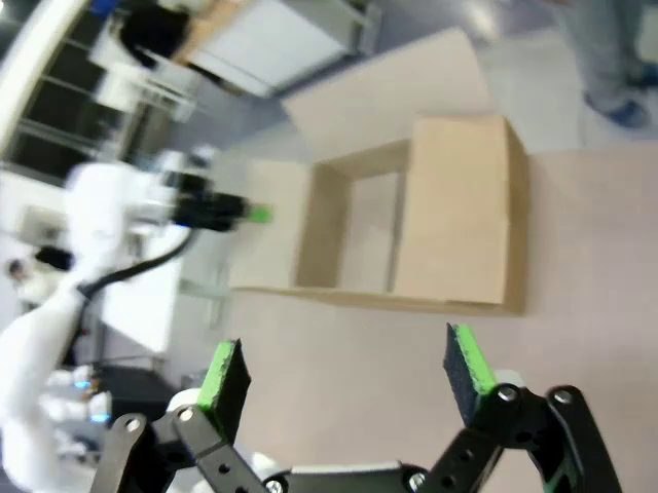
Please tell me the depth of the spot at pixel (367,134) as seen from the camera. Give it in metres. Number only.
0.562
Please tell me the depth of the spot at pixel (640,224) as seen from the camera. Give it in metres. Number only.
0.356
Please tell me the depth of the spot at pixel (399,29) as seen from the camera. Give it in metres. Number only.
1.952
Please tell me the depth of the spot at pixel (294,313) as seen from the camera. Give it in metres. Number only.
0.771
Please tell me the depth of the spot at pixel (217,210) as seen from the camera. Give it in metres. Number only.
0.588
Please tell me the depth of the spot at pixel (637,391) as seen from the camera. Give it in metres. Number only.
0.316
